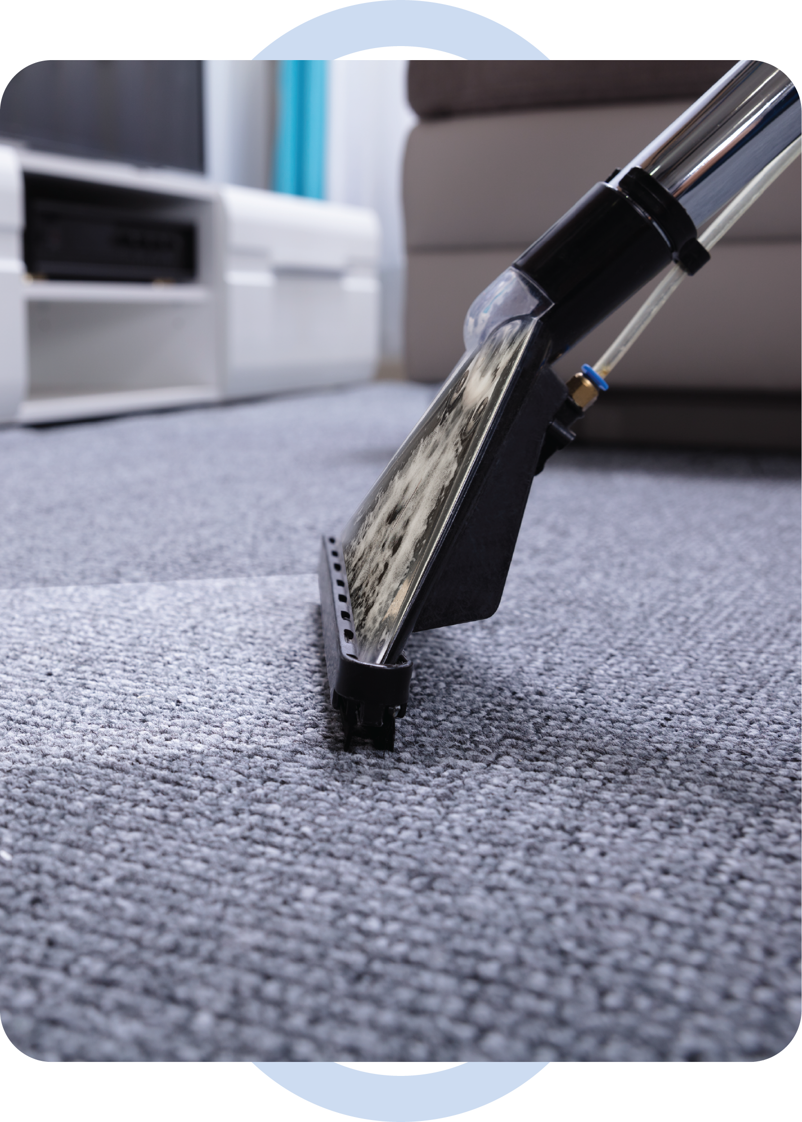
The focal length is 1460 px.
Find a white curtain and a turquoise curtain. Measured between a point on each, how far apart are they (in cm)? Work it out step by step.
White curtain: pixel (373, 167), depth ≈ 372.5 cm
Turquoise curtain: pixel (301, 128), depth ≈ 361.2 cm
Difference in the image plane ≈ 19.0 cm
Depth difference = 372.5 - 361.2 = 11.3 cm
Total distance = √(difference in the image plane² + depth difference²) = √(19.0² + 11.3²) = 22.1 cm
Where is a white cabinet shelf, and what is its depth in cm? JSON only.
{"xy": [112, 293], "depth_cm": 263.1}
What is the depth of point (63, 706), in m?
1.34
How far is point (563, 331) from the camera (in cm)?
131.5
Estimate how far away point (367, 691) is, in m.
1.28
